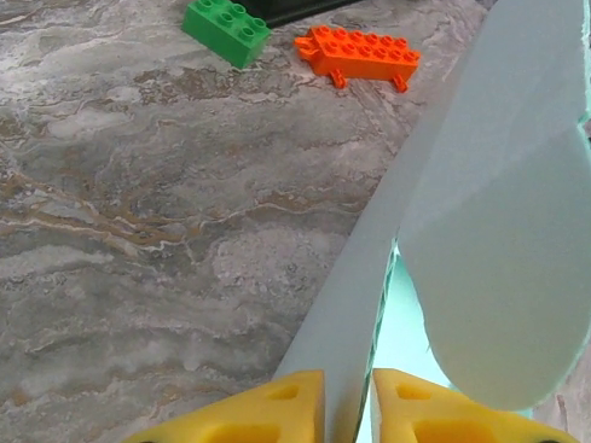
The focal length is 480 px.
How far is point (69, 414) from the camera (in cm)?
16.9
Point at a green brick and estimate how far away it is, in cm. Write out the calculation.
Pixel: (216, 22)
Edges: (191, 3), (260, 50)
Size in the image = sqrt((260 - 191)^2 + (50 - 3)^2) = 83 px
Real size: about 5.1 cm
Depth = focal length * real size / size in the image = 480 * 5.1 / 83 = 29.5 cm
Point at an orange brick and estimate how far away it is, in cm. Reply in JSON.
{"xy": [342, 54], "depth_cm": 35.1}
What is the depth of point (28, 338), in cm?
17.6
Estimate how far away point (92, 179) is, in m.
0.224
